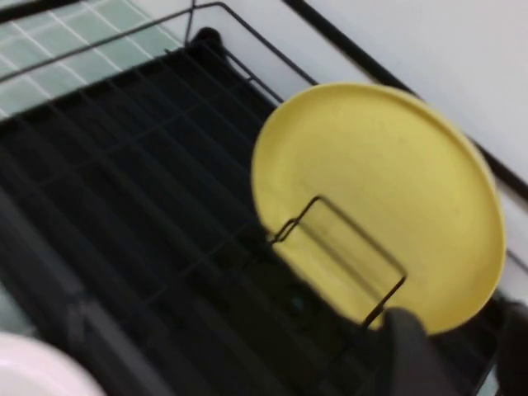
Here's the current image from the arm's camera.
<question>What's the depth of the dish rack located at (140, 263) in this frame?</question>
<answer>0.393 m</answer>
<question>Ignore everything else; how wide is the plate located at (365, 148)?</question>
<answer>0.207 m</answer>
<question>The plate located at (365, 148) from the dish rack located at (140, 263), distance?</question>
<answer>0.196 m</answer>
